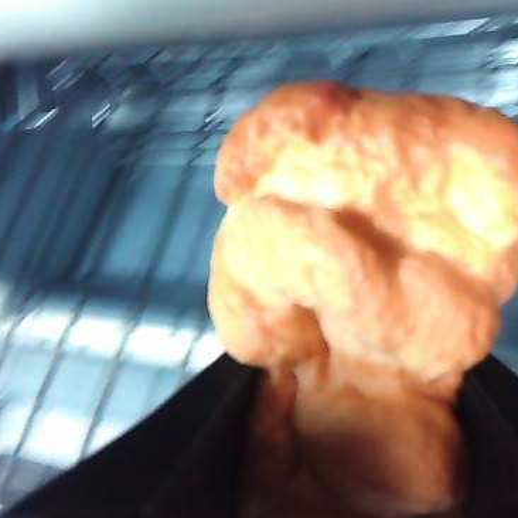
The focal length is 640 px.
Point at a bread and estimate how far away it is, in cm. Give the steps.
Pixel: (372, 241)
Opposite edges: (208, 300), (499, 316)
Apparent span = √((499 - 208)² + (316 - 300)²) = 291 px
True span ≈ 4.2 cm
Distance from the camera = focal length · true span / apparent span = 640 · 4.2 / 291 = 9.2 cm
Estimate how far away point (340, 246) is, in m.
0.084
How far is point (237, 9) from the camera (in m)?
0.195
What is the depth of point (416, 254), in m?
0.088
